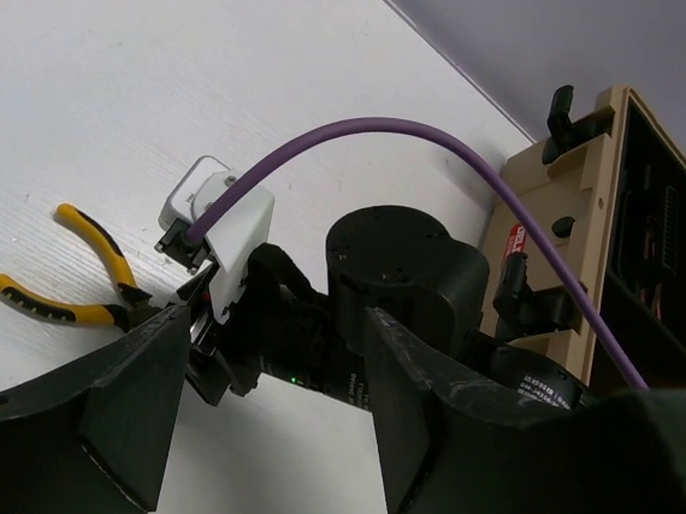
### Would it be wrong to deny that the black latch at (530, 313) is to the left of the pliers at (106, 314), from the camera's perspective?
no

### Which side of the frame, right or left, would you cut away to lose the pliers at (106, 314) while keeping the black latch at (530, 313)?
left

